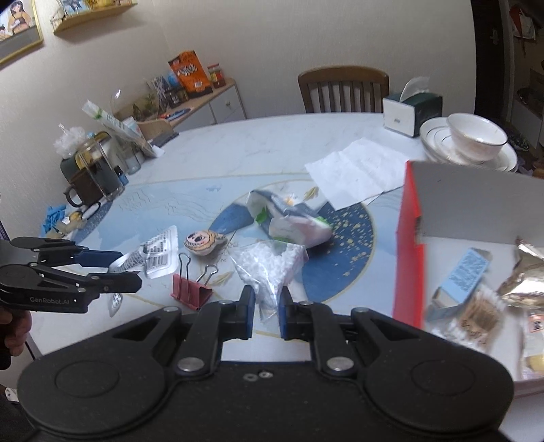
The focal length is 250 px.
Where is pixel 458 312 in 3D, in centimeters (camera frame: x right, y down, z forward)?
(18.4, 7.6, 18.3)

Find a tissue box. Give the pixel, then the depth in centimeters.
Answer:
(411, 109), 40.8 centimeters

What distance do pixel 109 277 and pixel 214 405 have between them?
0.588ft

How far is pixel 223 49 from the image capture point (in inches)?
42.70

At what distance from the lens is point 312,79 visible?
1.07m

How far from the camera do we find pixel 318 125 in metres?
0.58

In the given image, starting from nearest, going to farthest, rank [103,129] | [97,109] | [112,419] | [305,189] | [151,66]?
[112,419] → [305,189] → [97,109] → [103,129] → [151,66]

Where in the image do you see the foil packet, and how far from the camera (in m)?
(155, 255), 0.215 m

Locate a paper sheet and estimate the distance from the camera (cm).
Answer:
(357, 170), 40.7 cm

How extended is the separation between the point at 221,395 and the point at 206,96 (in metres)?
1.29

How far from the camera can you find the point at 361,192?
0.37 meters

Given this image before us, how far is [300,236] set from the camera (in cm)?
28.3

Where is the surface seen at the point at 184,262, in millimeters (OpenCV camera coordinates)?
(-120, 45, 357)

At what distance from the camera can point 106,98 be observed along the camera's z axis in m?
0.84

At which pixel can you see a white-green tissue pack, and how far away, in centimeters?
[289,218], 27.2 centimeters

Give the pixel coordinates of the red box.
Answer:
[410, 245]

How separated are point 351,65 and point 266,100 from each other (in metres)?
0.51

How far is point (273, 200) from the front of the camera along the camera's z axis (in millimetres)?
294

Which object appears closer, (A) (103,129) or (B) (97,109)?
(B) (97,109)

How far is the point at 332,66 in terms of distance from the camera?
991 mm

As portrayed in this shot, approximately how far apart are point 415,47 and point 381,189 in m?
1.03

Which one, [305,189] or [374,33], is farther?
[374,33]

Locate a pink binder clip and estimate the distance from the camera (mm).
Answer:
(190,289), 294 mm
